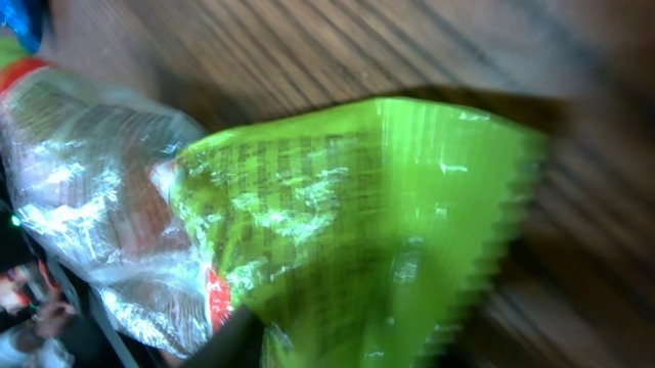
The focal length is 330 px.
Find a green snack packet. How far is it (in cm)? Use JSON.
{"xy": [349, 203], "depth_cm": 7.8}
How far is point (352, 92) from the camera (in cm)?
8.2
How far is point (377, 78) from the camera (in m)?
0.077
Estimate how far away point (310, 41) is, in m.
0.085
